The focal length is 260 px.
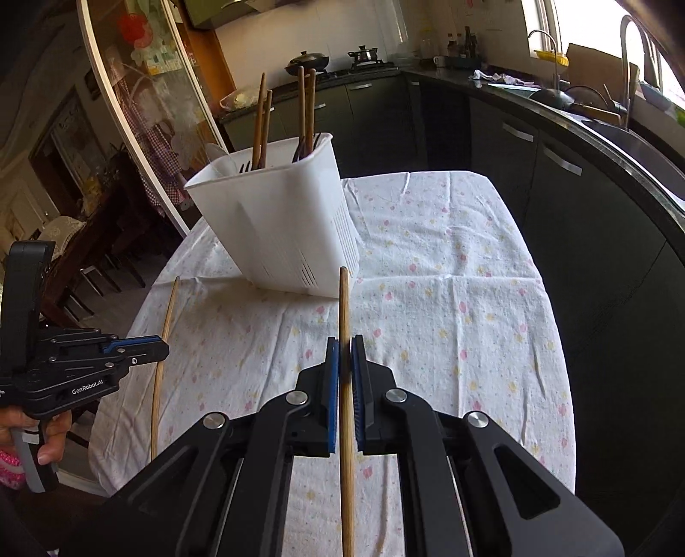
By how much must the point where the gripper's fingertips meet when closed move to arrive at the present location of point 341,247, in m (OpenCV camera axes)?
(0.000, -0.068, 0.103)

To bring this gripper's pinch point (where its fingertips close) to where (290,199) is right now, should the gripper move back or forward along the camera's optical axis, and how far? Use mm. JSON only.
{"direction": "forward", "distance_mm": 55}

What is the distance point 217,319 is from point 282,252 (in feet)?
0.46

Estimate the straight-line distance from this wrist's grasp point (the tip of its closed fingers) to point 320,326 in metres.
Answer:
0.13

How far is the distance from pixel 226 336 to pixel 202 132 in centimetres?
158.0

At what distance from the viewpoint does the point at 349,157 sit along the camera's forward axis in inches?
68.99

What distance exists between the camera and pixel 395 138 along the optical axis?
1634mm

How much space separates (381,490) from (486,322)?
0.568 feet

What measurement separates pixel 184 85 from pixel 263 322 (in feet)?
5.51

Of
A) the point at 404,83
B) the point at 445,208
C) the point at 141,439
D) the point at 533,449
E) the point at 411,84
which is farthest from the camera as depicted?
the point at 404,83

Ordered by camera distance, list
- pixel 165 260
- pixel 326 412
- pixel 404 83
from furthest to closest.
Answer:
1. pixel 165 260
2. pixel 404 83
3. pixel 326 412

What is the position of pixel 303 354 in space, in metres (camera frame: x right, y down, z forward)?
(-0.036, 0.069, 0.247)

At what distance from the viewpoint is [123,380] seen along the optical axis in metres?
0.27

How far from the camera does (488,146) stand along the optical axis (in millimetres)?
696

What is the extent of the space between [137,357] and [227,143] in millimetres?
1890

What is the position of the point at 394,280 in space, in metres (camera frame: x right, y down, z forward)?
(0.057, -0.002, 0.275)

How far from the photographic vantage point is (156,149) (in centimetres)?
93.5

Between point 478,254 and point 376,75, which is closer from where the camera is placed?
point 478,254

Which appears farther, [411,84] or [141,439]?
[411,84]

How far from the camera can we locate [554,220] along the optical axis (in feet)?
1.53

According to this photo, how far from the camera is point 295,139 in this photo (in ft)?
0.67

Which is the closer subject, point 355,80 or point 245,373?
point 245,373

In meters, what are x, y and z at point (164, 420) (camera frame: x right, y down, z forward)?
(-0.202, 0.157, 0.222)

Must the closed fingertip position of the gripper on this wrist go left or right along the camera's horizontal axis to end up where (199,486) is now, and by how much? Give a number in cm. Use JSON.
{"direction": "left", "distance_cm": 3.3}

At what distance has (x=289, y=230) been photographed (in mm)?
213

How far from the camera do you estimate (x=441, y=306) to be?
24.3 centimetres

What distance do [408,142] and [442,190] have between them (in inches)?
62.33
